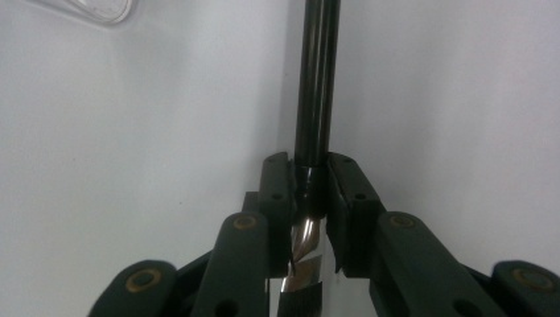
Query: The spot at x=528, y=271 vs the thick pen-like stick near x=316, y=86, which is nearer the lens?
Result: For the spot at x=528, y=271 versus the thick pen-like stick near x=316, y=86, closer to the camera is the spot at x=528, y=271.
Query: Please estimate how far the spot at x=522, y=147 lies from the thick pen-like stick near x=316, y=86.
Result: The real-world distance between the spot at x=522, y=147 and the thick pen-like stick near x=316, y=86 is approximately 8.8 cm.
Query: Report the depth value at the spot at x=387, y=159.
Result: The distance from the camera to the spot at x=387, y=159 is 10.7 cm.
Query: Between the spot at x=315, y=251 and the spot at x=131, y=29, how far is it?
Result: The distance from the spot at x=131, y=29 to the spot at x=315, y=251 is 9.9 cm.
